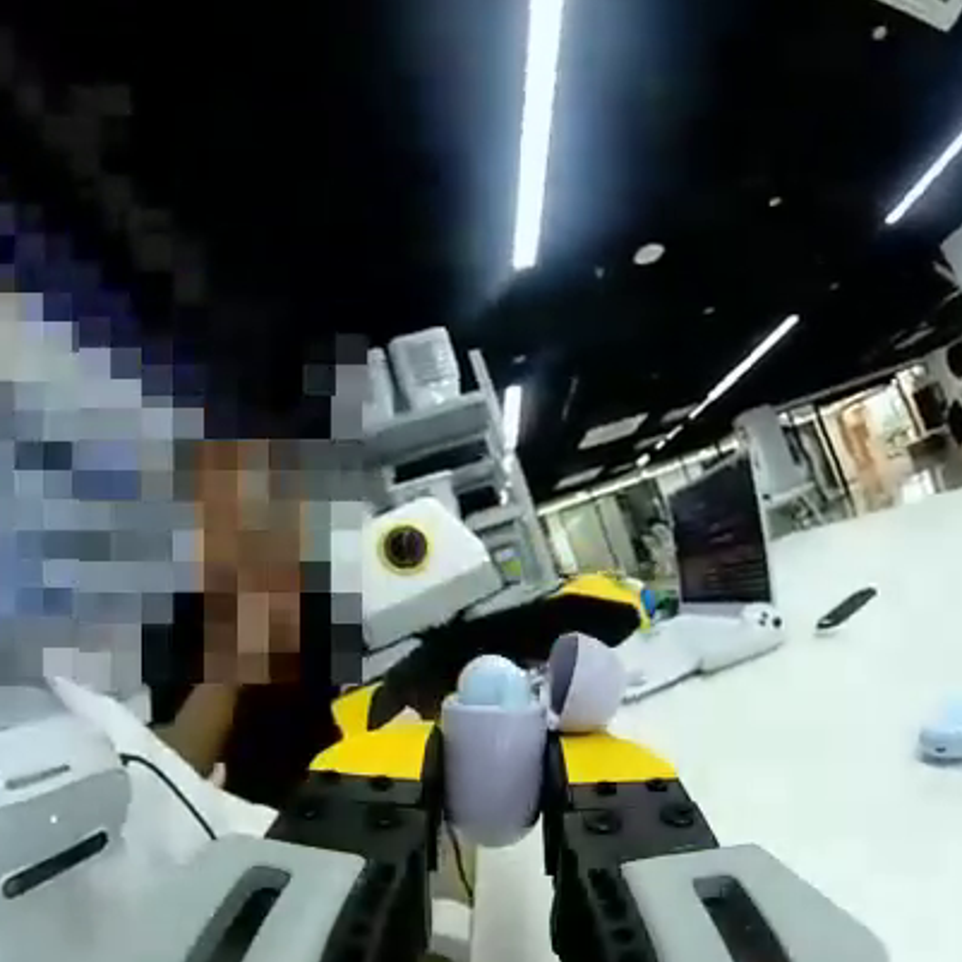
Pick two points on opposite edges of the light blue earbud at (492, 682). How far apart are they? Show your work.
Physical size ≈ 1.5 cm
Edge pixels: (459, 682), (531, 682)
Size in the image = 531 - 459 = 72 px
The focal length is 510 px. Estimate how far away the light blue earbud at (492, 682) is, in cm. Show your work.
Depth = focal length · physical size / size in the image = 510 · 1.5 / 72 = 10.6 cm
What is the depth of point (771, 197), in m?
2.54
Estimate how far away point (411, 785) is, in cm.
7.6
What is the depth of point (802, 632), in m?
0.56
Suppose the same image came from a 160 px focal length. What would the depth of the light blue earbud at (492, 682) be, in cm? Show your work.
Depth = focal length · physical size / size in the image = 160 · 1.5 / 72 = 3.3 cm
